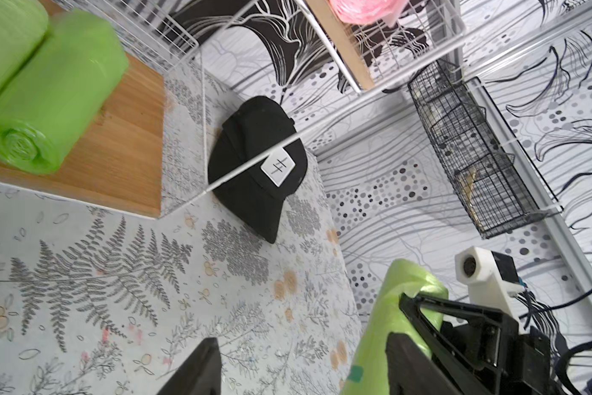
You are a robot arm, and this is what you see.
Prompt: Give me the depth of the black cap at [252, 194]. Answer in centimetres.
Response: 44.6 cm

Prompt: Give me the depth of the teal sticker at [357, 371]. Answer in centimetres.
Response: 21.5 cm

Prompt: Give me the depth of the outer green roll at [34, 121]. Answer in centimetres.
Response: 18.9 cm

